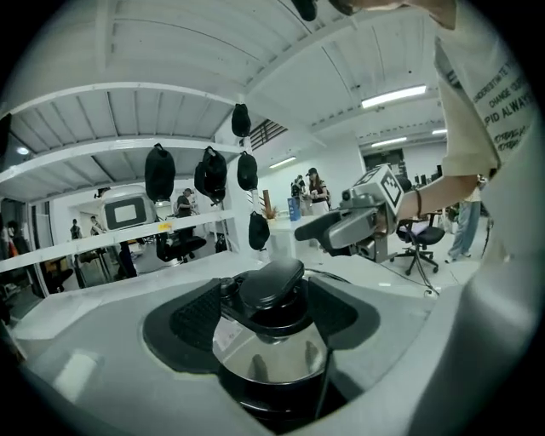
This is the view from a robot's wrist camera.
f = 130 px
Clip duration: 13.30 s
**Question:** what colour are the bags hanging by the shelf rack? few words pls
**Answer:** Black

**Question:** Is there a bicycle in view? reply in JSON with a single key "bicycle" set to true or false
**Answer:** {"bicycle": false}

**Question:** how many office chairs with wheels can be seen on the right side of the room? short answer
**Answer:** One chair

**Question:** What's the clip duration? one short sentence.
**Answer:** The clip duration is 13.30 s.

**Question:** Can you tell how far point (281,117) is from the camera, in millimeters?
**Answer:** approx. 2180 mm

